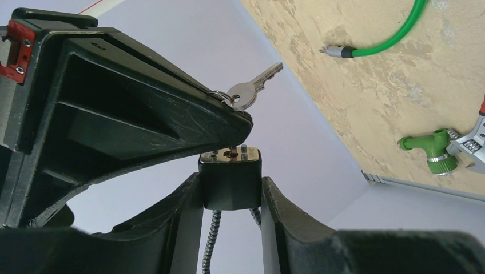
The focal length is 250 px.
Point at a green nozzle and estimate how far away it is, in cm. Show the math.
Position in the image: (433, 142)
Edge pixels: (424, 136), (432, 173)
Apparent size = √((432 − 424)² + (173 − 136)²) = 38 px
Real size ≈ 6.8 cm
Depth = focal length × real size / apparent size = 250 × 6.8 / 38 = 44.7 cm
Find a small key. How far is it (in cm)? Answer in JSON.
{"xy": [243, 92], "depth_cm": 12.3}
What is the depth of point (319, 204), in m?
0.785
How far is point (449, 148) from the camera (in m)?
0.404
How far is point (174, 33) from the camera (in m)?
0.731
